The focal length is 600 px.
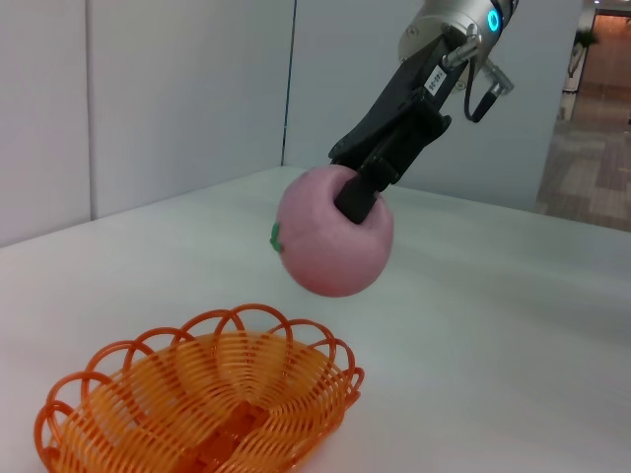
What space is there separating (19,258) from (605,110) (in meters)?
3.75

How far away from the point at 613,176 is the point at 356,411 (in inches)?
105.15

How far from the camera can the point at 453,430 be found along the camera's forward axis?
32.6 centimetres

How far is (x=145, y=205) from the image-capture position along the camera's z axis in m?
0.64

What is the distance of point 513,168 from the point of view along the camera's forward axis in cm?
76.2

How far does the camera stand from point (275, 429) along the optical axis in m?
0.29

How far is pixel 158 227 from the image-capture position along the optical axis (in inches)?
22.96

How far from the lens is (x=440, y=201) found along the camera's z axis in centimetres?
76.2

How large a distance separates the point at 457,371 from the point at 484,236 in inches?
11.52

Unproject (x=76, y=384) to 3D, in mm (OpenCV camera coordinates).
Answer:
(-129, 81, 336)

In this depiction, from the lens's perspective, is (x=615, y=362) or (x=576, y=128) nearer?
(x=615, y=362)

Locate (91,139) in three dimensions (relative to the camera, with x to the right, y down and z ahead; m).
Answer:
(-0.199, -0.091, 0.554)

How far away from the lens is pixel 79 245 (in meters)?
0.52

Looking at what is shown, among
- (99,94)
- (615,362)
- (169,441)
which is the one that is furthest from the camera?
(99,94)

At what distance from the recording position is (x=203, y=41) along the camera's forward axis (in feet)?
2.15

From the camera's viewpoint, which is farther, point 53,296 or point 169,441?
point 53,296

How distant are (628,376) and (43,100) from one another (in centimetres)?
48.5

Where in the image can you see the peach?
(335,247)
